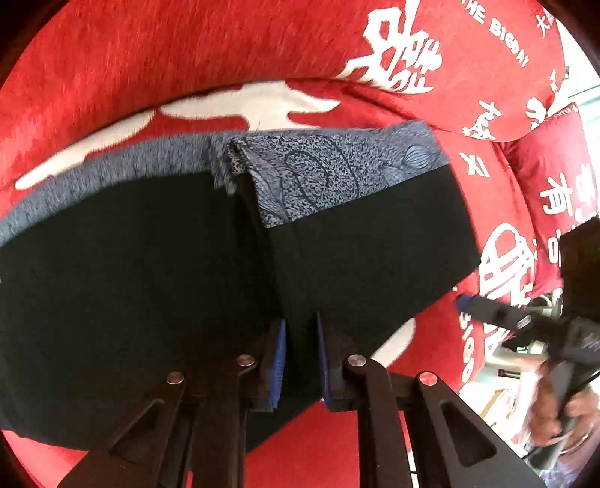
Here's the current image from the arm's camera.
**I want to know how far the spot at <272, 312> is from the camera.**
approximately 5.4 inches

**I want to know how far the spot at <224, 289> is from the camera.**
approximately 5.3 inches

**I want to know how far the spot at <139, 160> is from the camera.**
approximately 4.9 inches

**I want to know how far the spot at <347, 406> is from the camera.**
approximately 2.6 inches

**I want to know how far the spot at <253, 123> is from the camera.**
approximately 6.9 inches

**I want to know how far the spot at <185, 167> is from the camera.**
approximately 5.3 inches

